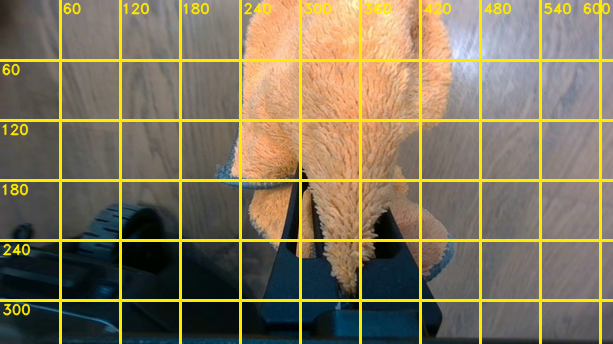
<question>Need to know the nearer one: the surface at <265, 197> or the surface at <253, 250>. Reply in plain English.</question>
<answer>Measured from the camera, the closer of the surface at <265, 197> and the surface at <253, 250> is the surface at <265, 197>.</answer>
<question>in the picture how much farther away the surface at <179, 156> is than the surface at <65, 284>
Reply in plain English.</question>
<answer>The difference in camera distance, the surface at <179, 156> minus the surface at <65, 284>, is 14.1 centimeters.</answer>
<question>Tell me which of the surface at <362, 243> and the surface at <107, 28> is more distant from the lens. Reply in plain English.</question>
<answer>Of the two, the surface at <362, 243> and the surface at <107, 28>, the farther is the surface at <107, 28>.</answer>
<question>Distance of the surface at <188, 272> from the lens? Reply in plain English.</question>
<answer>From where the picture was taken, the surface at <188, 272> is about 48.4 centimeters away.</answer>
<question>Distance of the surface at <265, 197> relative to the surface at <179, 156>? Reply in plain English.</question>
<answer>In the real scene, the surface at <179, 156> and the surface at <265, 197> are separated by 40.5 centimeters, point to point.</answer>
